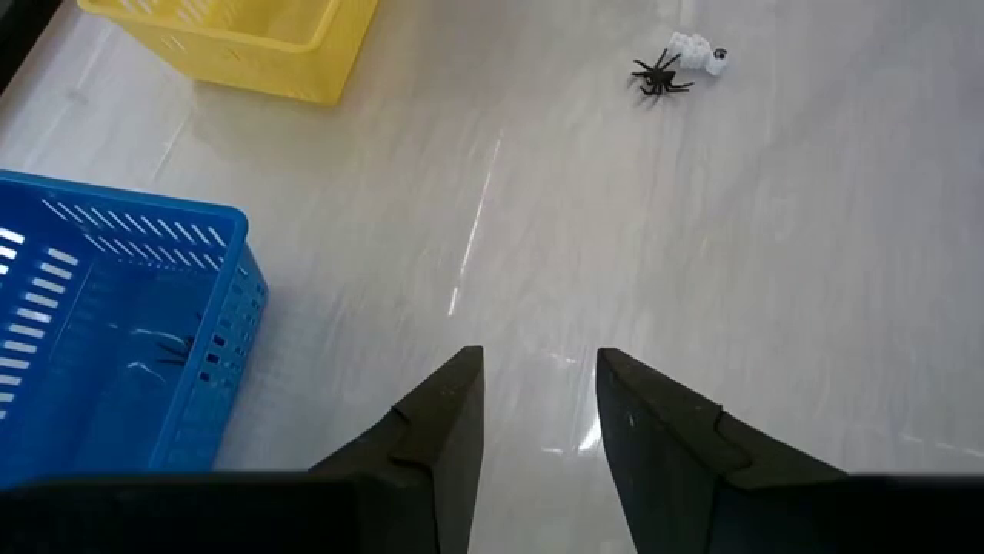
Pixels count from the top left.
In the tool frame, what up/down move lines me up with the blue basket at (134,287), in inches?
down: 1 inch
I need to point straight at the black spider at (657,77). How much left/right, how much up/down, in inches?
right: 3 inches, up: 3 inches
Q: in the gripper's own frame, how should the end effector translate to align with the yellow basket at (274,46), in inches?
left: 4 inches, up: 3 inches
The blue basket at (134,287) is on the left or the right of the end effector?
left
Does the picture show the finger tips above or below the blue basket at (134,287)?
below
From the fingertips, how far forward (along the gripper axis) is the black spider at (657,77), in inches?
8 inches
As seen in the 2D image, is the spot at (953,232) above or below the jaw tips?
above
